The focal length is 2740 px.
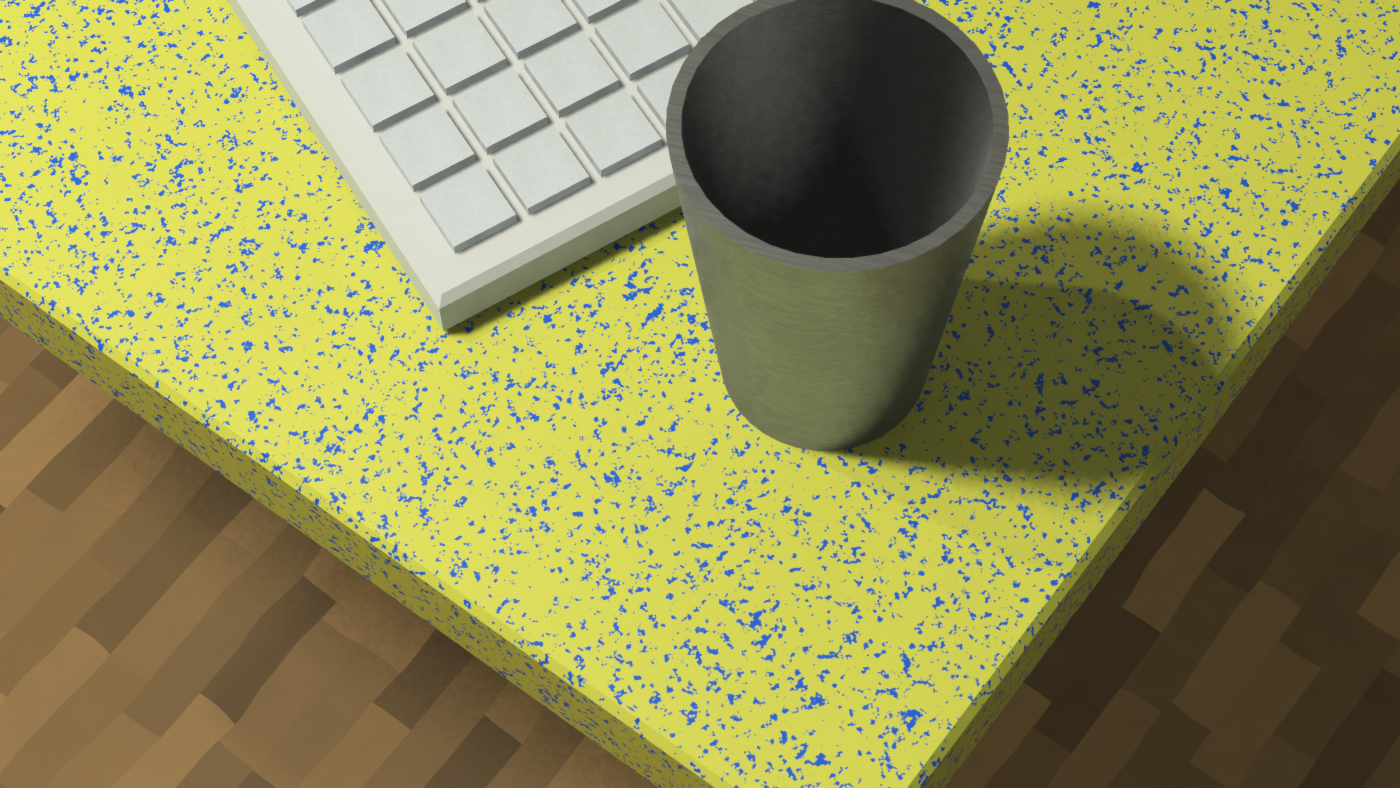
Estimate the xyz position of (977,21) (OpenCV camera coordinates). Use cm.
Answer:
(6.7, -8.9, 65.6)

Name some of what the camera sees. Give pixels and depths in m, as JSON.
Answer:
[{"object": "cup", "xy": [833, 179], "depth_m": 0.592}]

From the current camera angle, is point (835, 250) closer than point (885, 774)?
No

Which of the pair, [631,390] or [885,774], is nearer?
[885,774]

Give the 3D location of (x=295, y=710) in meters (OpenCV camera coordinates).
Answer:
(-0.192, 0.150, 1.300)

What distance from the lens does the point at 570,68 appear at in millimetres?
631

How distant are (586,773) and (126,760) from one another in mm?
217

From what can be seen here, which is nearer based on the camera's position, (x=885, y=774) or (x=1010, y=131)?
(x=885, y=774)

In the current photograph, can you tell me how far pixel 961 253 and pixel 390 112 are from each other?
0.515 feet

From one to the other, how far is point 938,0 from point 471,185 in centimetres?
12.7

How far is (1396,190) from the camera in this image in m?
1.427

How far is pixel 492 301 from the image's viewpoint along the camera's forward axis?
61.8cm

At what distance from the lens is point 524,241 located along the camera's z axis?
61.3cm

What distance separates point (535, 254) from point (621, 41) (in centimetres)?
5.8

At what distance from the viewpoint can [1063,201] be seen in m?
0.632

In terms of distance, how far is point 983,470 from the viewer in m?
0.600

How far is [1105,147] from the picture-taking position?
2.097 ft

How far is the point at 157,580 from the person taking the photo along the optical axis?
1332 millimetres
